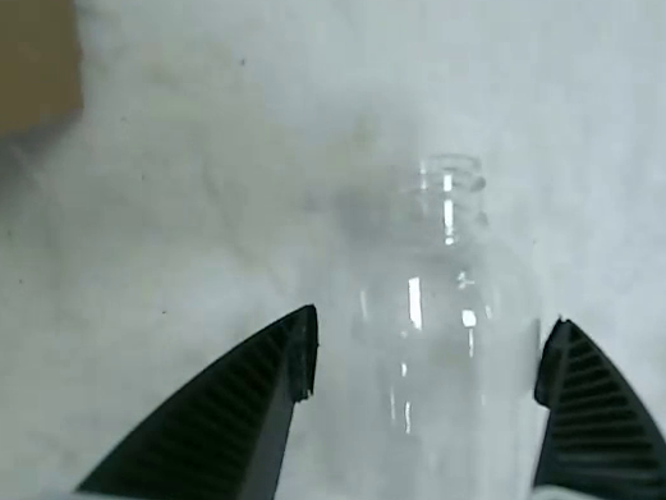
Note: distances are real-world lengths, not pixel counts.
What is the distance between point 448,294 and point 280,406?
58mm

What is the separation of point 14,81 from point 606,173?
0.127m

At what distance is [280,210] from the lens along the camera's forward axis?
14.6 centimetres

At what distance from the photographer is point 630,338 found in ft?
0.494

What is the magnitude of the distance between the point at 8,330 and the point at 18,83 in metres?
0.080

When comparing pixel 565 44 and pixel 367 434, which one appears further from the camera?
pixel 367 434

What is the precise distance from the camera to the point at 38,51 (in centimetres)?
11.6

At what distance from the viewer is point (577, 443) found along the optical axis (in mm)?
90

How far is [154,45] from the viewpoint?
0.136 metres

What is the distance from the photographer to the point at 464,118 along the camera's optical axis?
13.6 centimetres

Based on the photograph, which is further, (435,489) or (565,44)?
(435,489)

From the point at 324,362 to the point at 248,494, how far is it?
0.235 feet

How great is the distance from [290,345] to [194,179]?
0.050 m

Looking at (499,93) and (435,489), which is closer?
(499,93)

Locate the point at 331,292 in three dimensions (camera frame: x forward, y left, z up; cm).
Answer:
(15.2, 0.0, -1.1)

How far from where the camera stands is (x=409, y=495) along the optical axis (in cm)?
17.0

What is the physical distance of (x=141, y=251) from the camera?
152 mm

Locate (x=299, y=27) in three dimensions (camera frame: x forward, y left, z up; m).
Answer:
(0.133, 0.007, 0.050)

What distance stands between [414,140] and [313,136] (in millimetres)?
24

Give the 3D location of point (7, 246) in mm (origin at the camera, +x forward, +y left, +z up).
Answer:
(154, 84, 1)

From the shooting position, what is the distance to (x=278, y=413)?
11.1 centimetres
